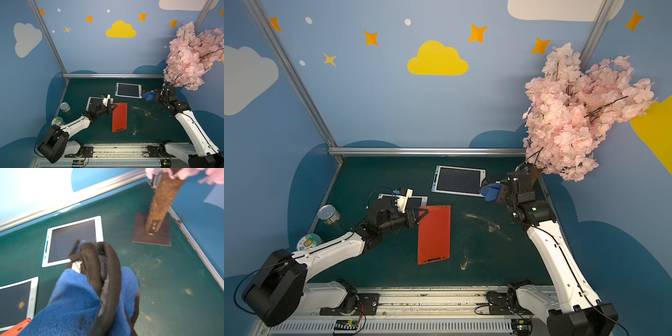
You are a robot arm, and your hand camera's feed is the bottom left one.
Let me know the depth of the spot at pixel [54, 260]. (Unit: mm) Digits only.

416

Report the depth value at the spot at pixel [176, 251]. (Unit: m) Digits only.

0.353

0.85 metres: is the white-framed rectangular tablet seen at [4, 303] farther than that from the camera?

No.

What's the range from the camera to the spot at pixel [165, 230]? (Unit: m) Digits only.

0.384

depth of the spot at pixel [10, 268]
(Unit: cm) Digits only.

44.2

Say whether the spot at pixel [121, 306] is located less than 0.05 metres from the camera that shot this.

No.

